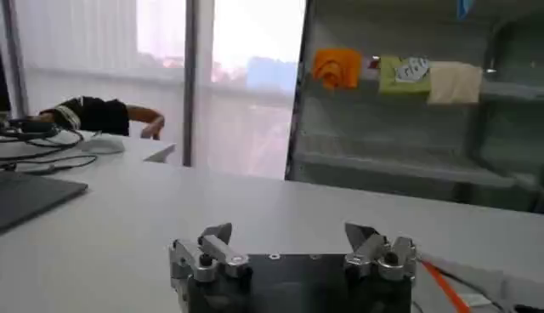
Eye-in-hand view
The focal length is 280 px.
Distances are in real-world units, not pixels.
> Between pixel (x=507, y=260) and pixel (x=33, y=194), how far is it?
0.75 meters
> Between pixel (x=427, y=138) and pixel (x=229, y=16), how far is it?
1.32 meters
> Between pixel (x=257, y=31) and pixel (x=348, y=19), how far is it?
0.53 meters
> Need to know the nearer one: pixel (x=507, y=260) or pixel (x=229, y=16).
Pixel (x=507, y=260)
